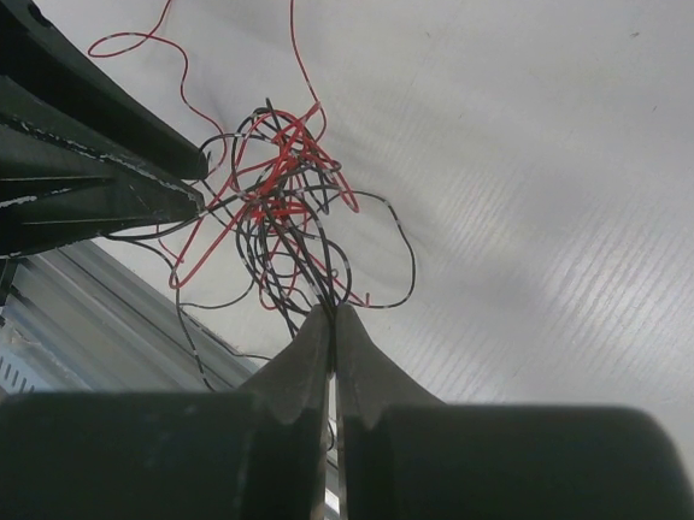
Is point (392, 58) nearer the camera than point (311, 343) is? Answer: No
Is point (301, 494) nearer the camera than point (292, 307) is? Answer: Yes
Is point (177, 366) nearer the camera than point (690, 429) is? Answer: No
